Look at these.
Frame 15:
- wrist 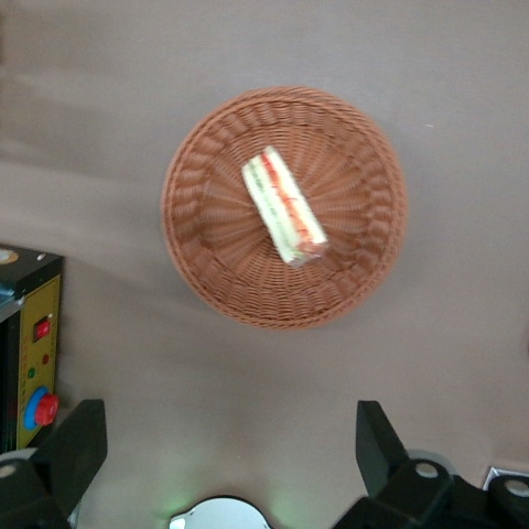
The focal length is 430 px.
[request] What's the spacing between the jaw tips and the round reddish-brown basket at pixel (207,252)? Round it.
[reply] 0.42 m
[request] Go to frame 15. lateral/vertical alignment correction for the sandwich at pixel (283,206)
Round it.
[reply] Right by 0.03 m, then up by 0.07 m
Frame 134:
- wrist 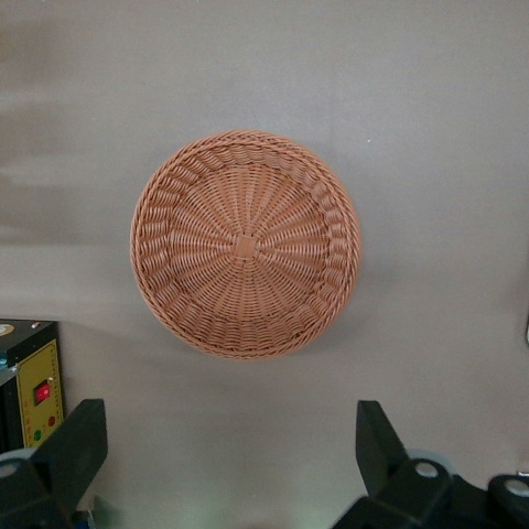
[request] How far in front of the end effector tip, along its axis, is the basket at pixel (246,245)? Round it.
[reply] 0.43 m
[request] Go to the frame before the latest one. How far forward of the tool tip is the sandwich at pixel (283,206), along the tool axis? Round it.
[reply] 0.32 m
